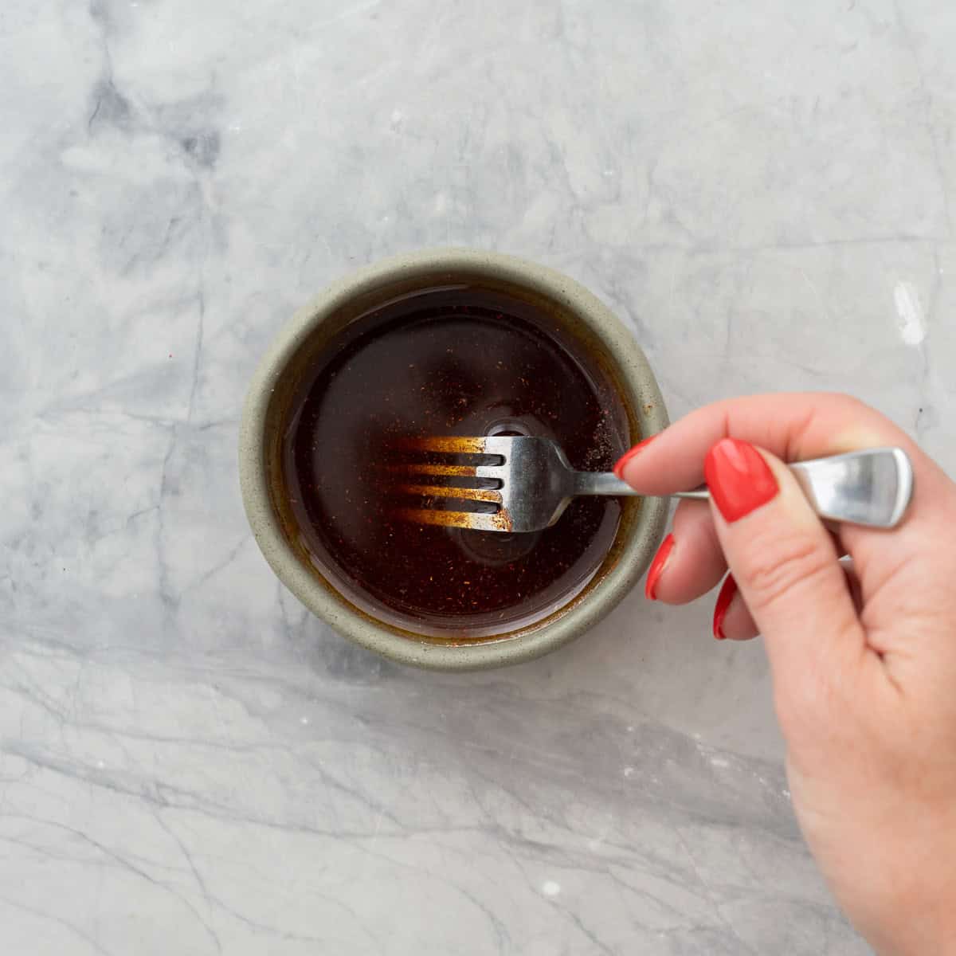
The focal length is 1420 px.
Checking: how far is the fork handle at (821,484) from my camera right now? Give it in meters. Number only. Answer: 0.328
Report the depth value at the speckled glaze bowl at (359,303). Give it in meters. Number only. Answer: 0.387
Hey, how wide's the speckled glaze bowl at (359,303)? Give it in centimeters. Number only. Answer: 10.9
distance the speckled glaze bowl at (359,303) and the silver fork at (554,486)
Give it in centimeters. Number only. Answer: 7.3
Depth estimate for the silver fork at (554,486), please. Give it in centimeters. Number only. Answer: 38.8
